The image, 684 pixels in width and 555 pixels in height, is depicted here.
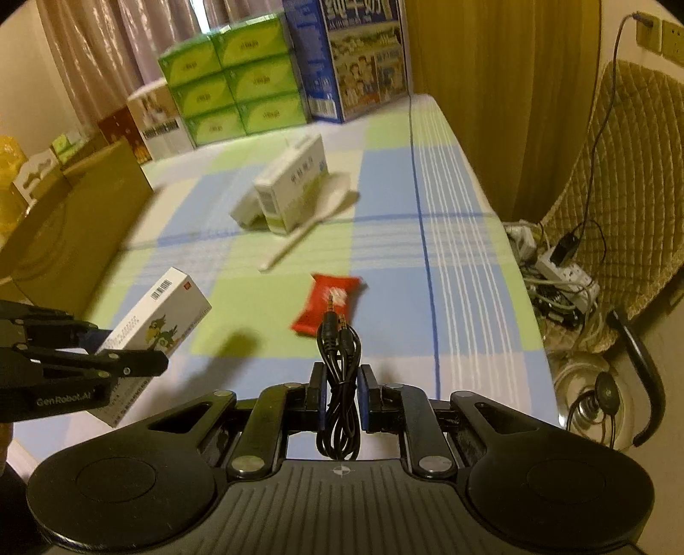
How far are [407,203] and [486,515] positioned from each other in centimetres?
36.4

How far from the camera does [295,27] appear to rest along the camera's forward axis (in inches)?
16.48

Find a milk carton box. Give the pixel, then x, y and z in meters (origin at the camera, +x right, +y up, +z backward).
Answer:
[359,60], at (0.037, 0.443, -0.484)

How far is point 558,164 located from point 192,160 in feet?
3.106

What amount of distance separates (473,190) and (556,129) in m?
0.572

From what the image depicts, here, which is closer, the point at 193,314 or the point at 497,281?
the point at 193,314

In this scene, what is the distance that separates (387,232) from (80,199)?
1.434 feet

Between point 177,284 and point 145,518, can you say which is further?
point 177,284

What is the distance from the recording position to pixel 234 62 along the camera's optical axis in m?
0.457

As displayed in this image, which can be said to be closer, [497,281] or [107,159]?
[497,281]

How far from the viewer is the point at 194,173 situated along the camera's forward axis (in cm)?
53.5

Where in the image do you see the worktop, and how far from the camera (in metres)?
[385, 179], 0.404 metres

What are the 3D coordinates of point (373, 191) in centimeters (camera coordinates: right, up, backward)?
(4.2, 13.1, -39.2)

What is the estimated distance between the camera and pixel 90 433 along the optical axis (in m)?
0.234

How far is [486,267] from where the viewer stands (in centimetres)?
28.9

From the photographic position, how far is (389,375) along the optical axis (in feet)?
0.785

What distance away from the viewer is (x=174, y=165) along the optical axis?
1.940ft

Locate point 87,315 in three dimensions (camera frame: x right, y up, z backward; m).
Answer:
(-0.356, -0.029, -0.346)

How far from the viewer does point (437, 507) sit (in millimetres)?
44
